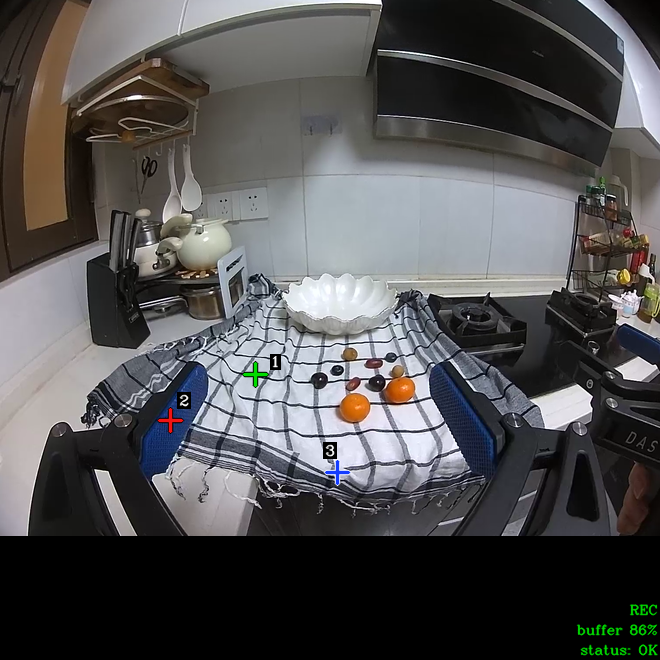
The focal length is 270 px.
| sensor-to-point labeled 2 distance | 7.2 centimetres |
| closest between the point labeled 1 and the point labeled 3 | the point labeled 3 |
